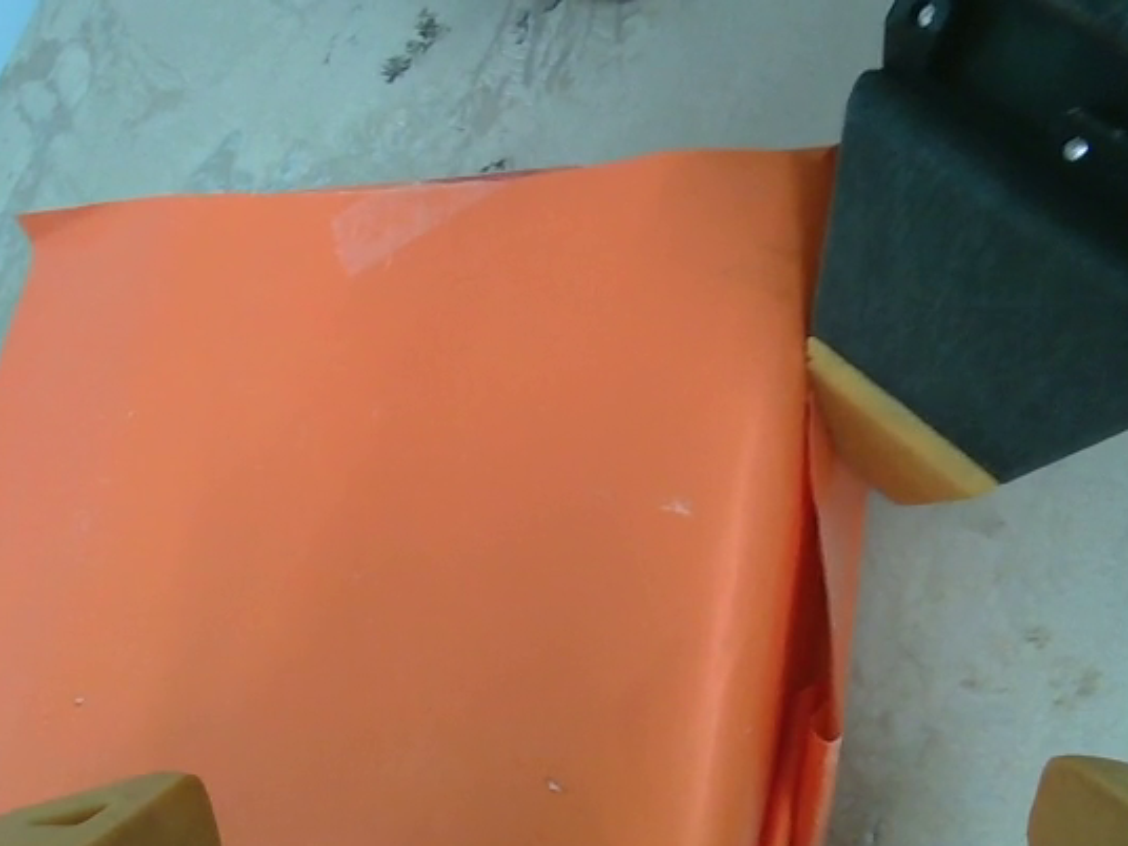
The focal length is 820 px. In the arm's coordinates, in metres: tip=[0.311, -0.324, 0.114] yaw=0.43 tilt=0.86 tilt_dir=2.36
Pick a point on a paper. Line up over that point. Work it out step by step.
Paper: pixel (409, 569)
Spot straight below the gripper: (683, 797)
Error right in the image: about -0.048 m
Error up in the image: about 0.037 m
Image right, in the arm's axes = (cos(yaw), sin(yaw)) = (cos(0.43), sin(0.43)) = (0.909, 0.417)
Image up, in the arm's axes = (-sin(yaw), cos(yaw)) = (-0.417, 0.909)
Move = error right * image right + error up * image up = -0.048 * (0.909, 0.417) + 0.037 * (-0.417, 0.909) = (-0.059, 0.014) m
Target = tip + move = (0.311, -0.324) + (-0.059, 0.014) = (0.252, -0.310) m
Distance to move = sqrt((-0.059)^2 + 0.014^2) = 0.061 m
Lined up already (within 0.02 m)? 0.061 >= 0.02, so no
